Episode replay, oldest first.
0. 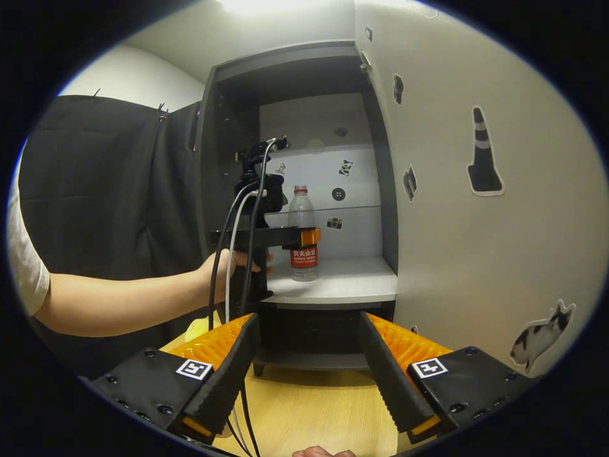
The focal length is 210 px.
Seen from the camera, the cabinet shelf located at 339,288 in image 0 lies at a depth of 37.8 cm.
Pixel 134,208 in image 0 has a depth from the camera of 65.8 cm.
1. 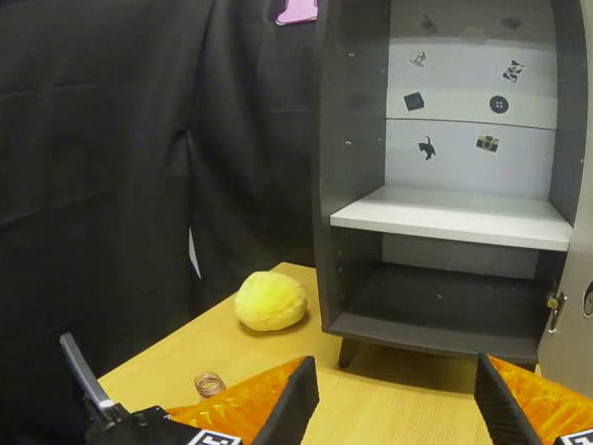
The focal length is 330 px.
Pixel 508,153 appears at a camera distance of 54.5 cm.
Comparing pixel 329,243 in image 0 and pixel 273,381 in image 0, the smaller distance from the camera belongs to pixel 273,381 in image 0.
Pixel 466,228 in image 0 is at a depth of 12.4 cm.
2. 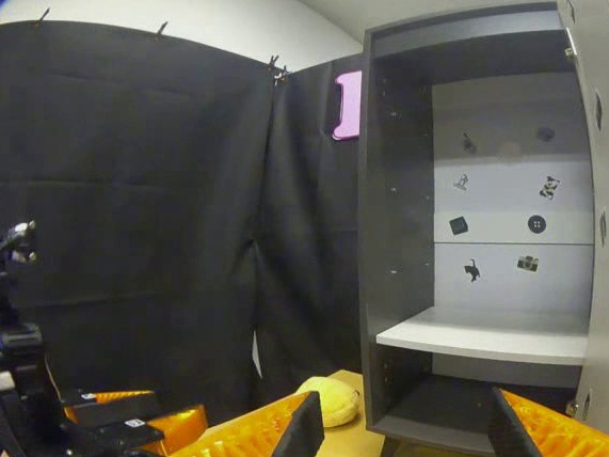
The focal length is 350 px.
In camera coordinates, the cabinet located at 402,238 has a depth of 63.9 cm.
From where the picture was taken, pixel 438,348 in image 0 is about 7.4 cm away.
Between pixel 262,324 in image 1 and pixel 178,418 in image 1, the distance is 60.8 cm.
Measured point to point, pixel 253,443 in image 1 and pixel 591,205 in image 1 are 39.1 cm apart.
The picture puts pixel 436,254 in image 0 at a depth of 18.0 cm.
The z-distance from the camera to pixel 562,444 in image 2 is 6.4 cm.
